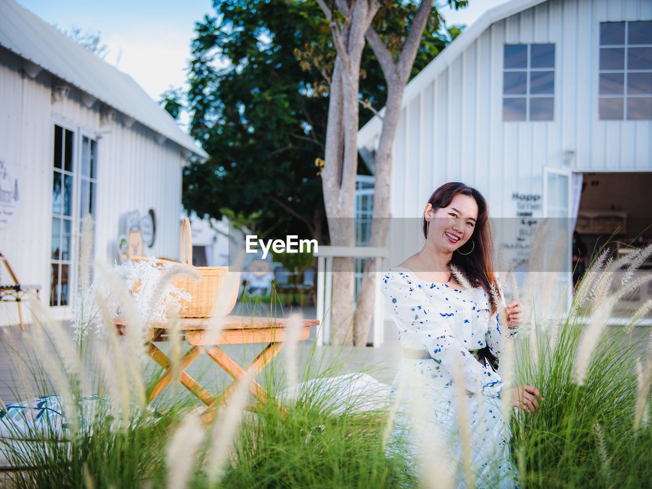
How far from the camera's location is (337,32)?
5.62 meters

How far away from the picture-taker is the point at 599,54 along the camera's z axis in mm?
8094

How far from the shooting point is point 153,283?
212 centimetres

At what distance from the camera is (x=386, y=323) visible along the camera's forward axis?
8.68 m

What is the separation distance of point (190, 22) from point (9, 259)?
25.6 ft

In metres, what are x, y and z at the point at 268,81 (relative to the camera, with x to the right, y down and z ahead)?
(-1.17, -3.30, 12.00)

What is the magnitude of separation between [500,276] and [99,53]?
22.1m

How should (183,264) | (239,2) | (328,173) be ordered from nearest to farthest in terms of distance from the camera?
(183,264) < (328,173) < (239,2)

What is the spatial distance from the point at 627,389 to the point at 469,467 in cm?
108

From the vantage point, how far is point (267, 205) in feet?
46.0

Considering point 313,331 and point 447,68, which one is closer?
point 313,331

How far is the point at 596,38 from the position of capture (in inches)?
318

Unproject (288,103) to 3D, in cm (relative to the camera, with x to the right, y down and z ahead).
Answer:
(-74, -281, 1186)

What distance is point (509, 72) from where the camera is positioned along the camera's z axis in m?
8.24

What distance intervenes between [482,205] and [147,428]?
1.45m

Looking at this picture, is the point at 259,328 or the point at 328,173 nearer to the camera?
the point at 259,328

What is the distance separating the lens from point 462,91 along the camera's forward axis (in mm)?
8289

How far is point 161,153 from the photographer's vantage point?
11.5 metres

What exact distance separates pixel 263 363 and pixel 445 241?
849mm

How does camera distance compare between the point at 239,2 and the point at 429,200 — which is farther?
the point at 239,2

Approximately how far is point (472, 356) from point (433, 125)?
6.81 m

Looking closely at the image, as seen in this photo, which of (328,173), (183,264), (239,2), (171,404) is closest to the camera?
(171,404)

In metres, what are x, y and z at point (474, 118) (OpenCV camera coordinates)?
(2.09, -1.76, 8.25)
